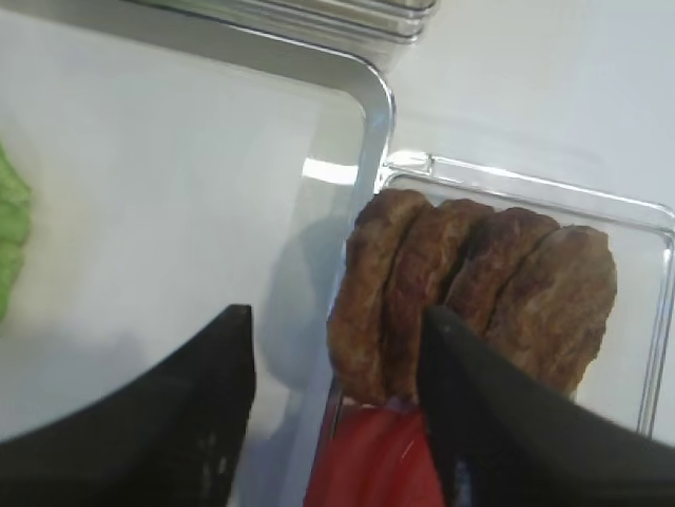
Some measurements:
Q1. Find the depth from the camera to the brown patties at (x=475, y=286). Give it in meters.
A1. Close to 0.197 m.

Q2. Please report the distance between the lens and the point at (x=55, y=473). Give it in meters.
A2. I'd say 0.052 m.

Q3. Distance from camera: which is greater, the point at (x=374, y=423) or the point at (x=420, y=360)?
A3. That would be the point at (x=374, y=423).

